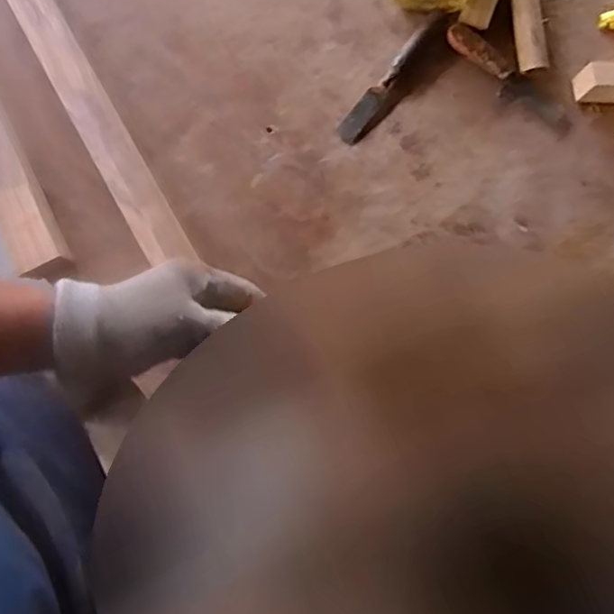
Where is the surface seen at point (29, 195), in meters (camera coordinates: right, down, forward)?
(-0.271, -0.110, 0.552)

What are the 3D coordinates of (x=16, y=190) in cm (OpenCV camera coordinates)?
(-28.3, -11.4, 54.9)

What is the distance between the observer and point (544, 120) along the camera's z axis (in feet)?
2.180

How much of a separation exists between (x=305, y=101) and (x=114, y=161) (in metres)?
0.222

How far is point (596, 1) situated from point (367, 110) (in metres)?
0.304

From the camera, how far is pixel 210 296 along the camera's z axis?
452 millimetres

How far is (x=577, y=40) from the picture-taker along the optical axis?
2.190ft

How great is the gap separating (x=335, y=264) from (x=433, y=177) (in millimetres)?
147

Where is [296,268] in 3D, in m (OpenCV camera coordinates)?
(-0.013, -0.046, 0.632)

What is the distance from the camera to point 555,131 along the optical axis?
2.190 ft

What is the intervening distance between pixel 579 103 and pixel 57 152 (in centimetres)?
58.4

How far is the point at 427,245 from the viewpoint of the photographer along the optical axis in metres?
0.651

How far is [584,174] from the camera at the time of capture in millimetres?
670

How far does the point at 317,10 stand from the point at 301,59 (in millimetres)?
67

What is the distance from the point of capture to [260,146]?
64.2cm

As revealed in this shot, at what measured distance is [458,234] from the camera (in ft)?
2.146

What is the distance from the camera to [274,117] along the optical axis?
643 millimetres
